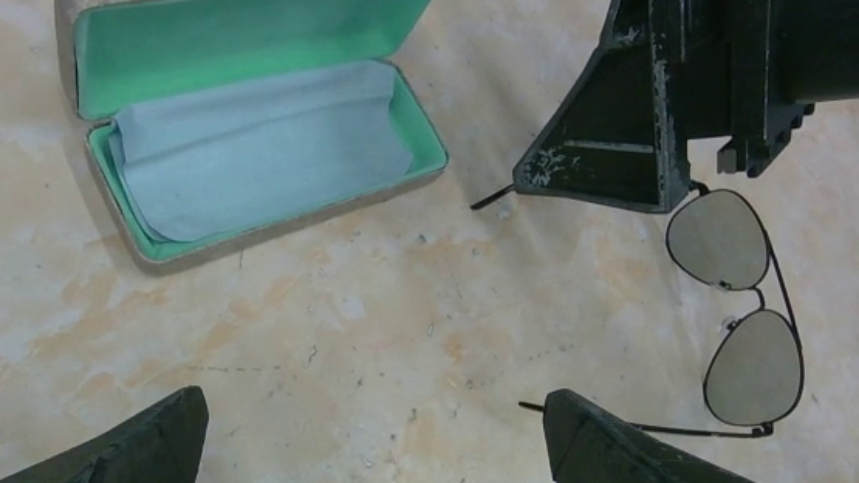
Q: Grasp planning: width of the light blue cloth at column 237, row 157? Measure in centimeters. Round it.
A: 6 centimeters
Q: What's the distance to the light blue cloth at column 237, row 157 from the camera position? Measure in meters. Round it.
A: 0.27 meters
